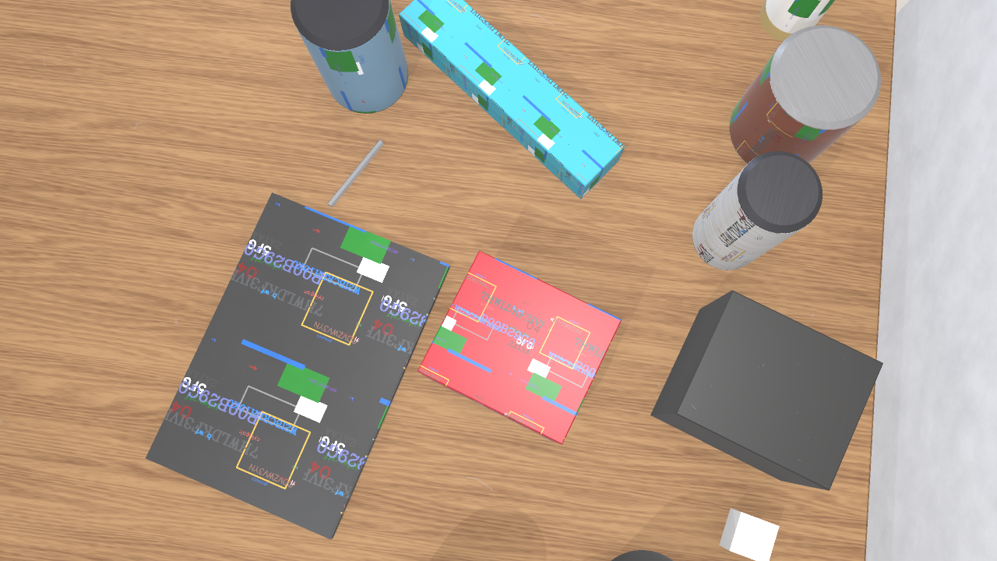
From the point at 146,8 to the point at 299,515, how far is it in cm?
42.7

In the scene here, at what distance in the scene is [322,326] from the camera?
2.051 feet

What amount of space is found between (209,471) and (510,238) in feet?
0.929

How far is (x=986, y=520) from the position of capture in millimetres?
1026

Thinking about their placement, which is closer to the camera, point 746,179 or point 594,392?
point 746,179

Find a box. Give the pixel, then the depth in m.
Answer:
[768, 390], 0.533 m

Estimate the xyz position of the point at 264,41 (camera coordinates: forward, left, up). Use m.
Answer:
(0.675, 0.191, 0.195)

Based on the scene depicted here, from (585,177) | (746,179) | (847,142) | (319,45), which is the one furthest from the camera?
(847,142)

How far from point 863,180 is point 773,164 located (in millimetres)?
180

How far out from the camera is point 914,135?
4.472 feet

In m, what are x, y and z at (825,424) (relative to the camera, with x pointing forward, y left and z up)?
(0.529, -0.209, -0.092)

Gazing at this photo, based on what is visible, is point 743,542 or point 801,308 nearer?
point 743,542

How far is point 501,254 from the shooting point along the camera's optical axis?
0.644 meters

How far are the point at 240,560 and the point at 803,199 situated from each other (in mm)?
465

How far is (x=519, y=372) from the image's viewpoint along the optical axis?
0.531 metres

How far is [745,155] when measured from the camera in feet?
2.107

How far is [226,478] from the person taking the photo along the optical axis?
60.7 cm

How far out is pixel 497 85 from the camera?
2.061ft
